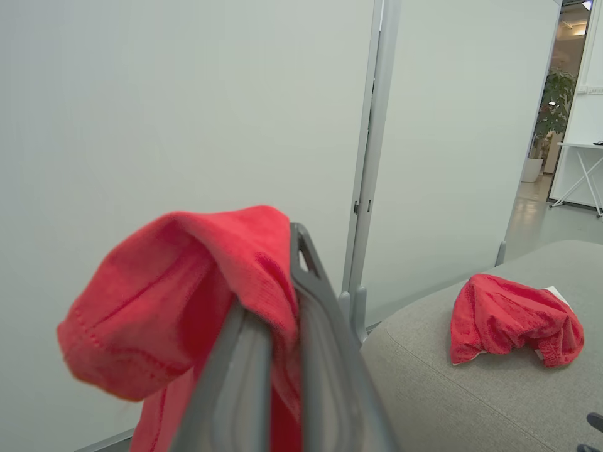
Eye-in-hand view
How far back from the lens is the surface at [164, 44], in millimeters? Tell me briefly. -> The distance between the lens and the surface at [164, 44] is 434 mm.
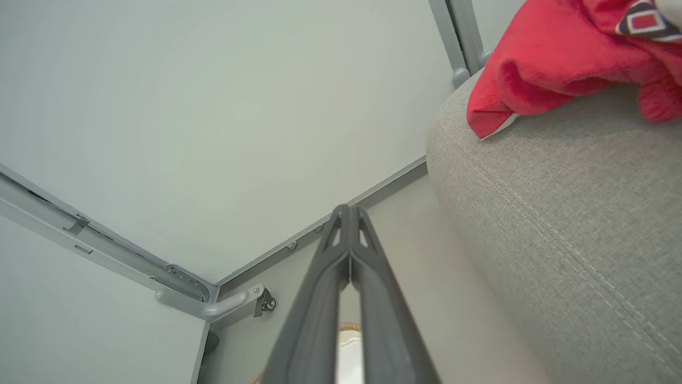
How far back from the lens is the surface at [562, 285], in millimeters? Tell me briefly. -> The distance between the lens and the surface at [562, 285] is 179 mm.
